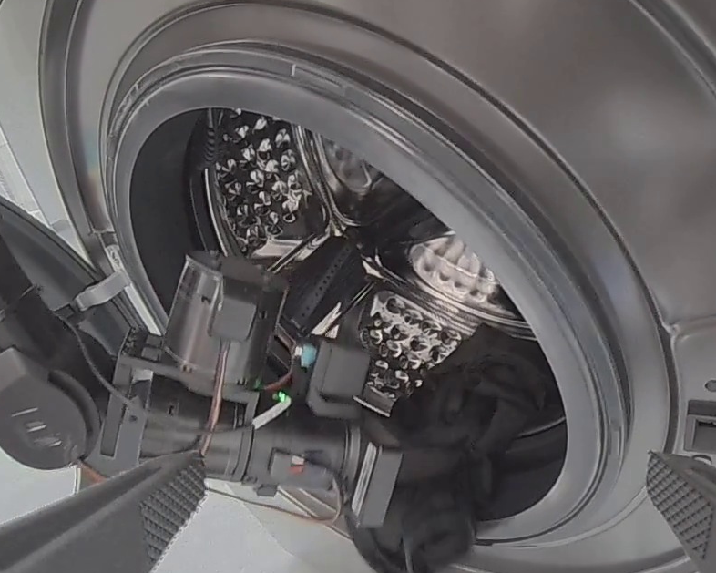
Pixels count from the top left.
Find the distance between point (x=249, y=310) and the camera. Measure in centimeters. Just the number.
23.2

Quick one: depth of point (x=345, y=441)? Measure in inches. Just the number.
10.4

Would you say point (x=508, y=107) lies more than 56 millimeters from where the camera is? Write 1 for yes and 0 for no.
1

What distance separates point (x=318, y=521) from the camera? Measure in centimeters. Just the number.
42.9

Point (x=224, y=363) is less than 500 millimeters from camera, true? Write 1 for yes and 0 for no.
1

